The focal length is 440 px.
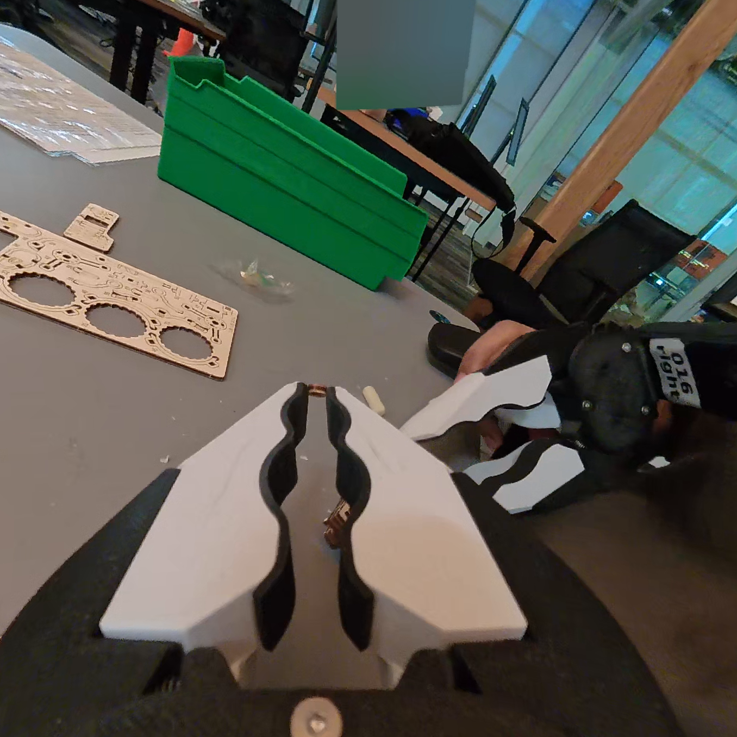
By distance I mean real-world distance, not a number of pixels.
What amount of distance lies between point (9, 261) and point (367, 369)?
0.837 ft

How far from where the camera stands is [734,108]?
17.408 feet

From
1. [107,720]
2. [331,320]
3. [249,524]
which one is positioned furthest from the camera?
[331,320]

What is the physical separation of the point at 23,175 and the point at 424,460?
39.5cm

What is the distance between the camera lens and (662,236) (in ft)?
7.10

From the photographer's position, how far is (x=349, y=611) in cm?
7.3

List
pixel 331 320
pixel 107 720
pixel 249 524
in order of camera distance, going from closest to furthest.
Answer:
pixel 107 720, pixel 249 524, pixel 331 320

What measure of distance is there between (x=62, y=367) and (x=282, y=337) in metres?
0.17

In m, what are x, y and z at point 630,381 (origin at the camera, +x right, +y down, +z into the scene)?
(0.151, 0.012, 0.276)

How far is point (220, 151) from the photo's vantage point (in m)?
0.45

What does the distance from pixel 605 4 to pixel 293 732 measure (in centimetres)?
761.3

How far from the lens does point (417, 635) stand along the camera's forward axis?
0.203ft

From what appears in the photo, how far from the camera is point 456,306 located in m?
3.54

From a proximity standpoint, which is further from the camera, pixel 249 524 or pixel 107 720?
pixel 249 524

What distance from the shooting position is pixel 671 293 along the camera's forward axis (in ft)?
15.10

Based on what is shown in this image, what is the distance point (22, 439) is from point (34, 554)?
0.178ft

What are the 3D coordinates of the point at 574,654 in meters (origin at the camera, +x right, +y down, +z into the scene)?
(0.028, 0.041, 0.060)

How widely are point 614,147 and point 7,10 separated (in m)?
3.61

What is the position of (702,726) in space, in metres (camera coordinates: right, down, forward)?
(0.128, 0.141, 0.166)

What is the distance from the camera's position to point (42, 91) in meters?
0.48

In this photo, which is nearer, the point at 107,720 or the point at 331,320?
the point at 107,720

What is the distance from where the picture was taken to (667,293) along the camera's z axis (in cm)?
463.2
